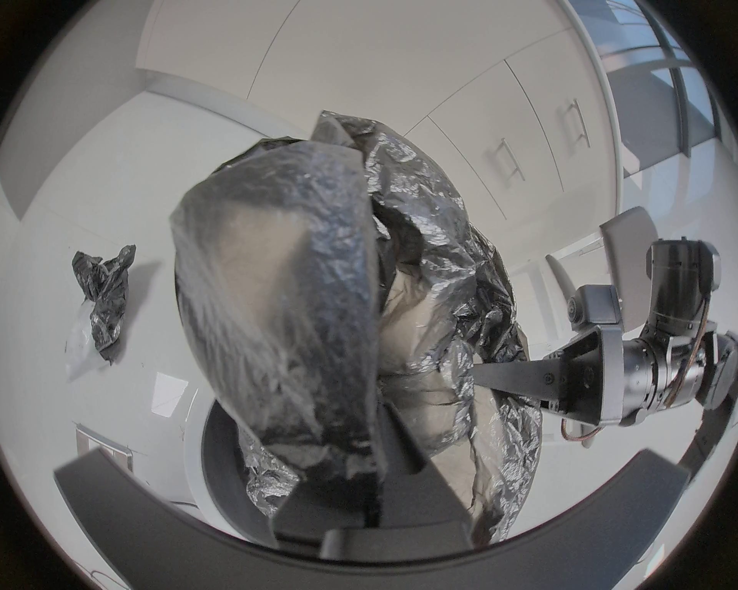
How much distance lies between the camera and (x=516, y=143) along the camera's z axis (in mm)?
347

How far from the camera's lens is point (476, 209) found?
0.572 metres

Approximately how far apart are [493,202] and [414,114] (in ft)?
1.195

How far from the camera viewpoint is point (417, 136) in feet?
1.297

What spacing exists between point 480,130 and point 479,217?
0.306 metres

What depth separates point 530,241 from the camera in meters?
0.648

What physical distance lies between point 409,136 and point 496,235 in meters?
0.493

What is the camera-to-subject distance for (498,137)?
34.9cm

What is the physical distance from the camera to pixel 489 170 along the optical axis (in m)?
0.438

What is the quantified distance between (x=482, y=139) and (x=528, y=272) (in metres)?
0.385

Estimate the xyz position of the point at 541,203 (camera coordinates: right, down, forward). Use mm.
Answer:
(564, -301, 480)

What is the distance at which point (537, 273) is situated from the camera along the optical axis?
0.459 metres

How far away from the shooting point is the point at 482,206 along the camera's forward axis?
55.5 cm

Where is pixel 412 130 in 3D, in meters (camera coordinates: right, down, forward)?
(0.104, -0.394, 0.384)

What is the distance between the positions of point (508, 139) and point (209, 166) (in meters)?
0.717

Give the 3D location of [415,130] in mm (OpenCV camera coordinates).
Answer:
(112, -395, 381)

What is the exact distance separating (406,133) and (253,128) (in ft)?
1.425

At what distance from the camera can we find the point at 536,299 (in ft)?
1.646
